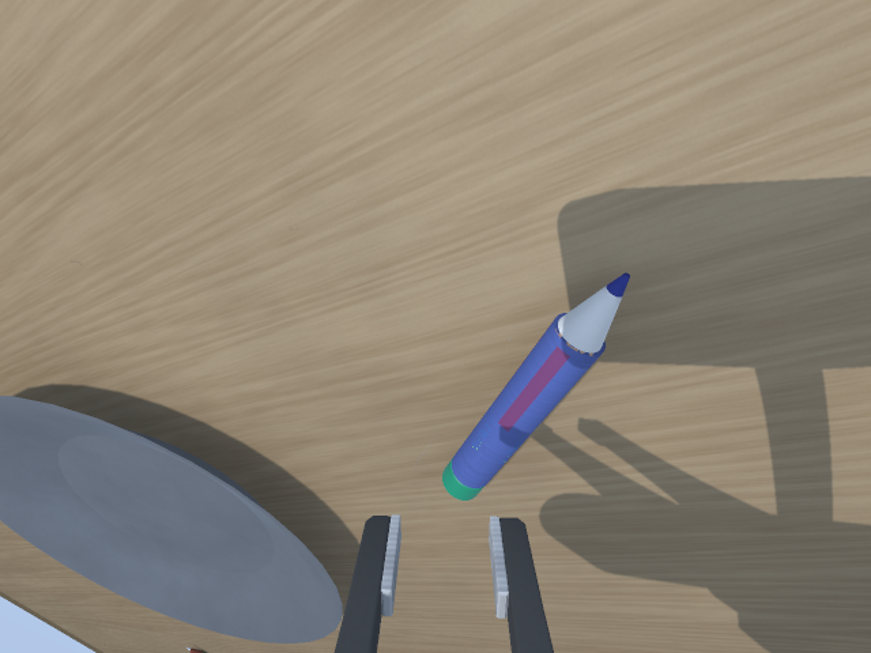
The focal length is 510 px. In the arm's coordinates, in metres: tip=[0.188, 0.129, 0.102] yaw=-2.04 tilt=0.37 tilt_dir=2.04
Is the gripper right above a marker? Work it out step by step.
Marker: pixel (534, 391)
Where the gripper would land: (503, 297)
Offset right in the image ≈ 0.013 m
Offset up in the image ≈ -0.021 m
Image right, in the arm's axes = (cos(yaw), sin(yaw)) = (cos(-2.04), sin(-2.04)) = (-0.452, -0.892)
Image up, in the arm's axes = (-sin(yaw), cos(yaw)) = (0.892, -0.452)
Move = offset right × image right + offset up × image up = 0.013 × (-0.452, -0.892) + (-0.021) × (0.892, -0.452) = (-0.025, -0.002) m
Goal = tip + move = (0.188, 0.129) + (-0.025, -0.002) = (0.163, 0.127) m
Length of the move = √((-0.025)² + (-0.002)²) = 0.025 m
Lined up (within 0.02 m)? 0.025 ≥ 0.02, so no
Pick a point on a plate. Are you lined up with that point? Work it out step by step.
Plate: pixel (158, 527)
Where the gripper would land: (503, 297)
Offset right in the image ≈ -0.198 m
Offset up in the image ≈ -0.206 m
Image right, in the arm's axes = (cos(yaw), sin(yaw)) = (cos(-2.04), sin(-2.04)) = (-0.452, -0.892)
Image up, in the arm's axes = (-sin(yaw), cos(yaw)) = (0.892, -0.452)
Move = offset right × image right + offset up × image up = -0.198 × (-0.452, -0.892) + (-0.206) × (0.892, -0.452) = (-0.094, 0.270) m
Goal = tip + move = (0.188, 0.129) + (-0.094, 0.270) = (0.094, 0.399) m
Length of the move = √((-0.094)² + 0.270²) = 0.286 m
Lined up (within 0.02 m)? 0.286 ≥ 0.02, so no
